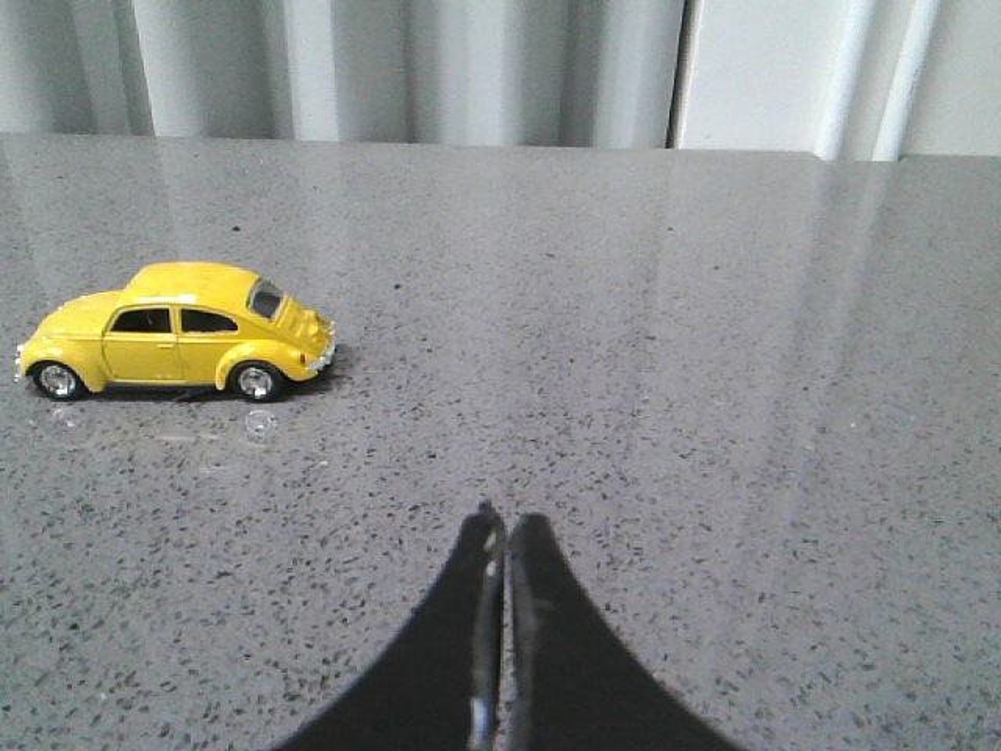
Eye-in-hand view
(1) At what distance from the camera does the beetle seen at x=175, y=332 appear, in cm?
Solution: ~27.2 cm.
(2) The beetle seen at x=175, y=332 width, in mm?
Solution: ~48 mm.
